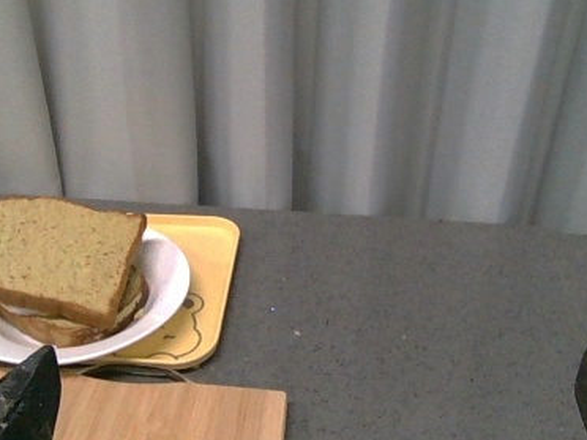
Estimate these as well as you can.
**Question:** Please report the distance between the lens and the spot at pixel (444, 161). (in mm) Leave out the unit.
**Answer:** 719

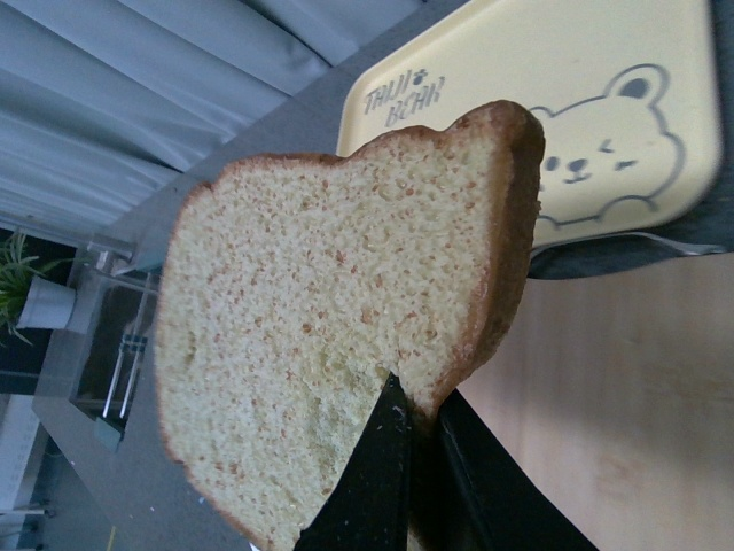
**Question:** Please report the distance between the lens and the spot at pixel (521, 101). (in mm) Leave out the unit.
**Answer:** 291

